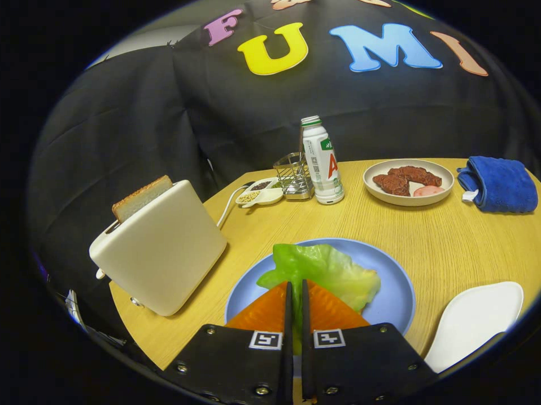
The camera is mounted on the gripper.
Am I right that the white bottle is wider than 4 centimetres? (Y/N)
Y
Need the closer of the cream toaster and the blue plate to the camera.
the blue plate
Give the depth of the light green lettuce leaf relative to the camera. (in cm) Roughly is fine. Say it as you would aloud.
fifteen centimetres
Give me the direct distance from the light green lettuce leaf at pixel x=324, y=269 to the blue plate at pixel x=395, y=286. (in cm) Roughly is fine. Say it as you would aloud.
nine centimetres
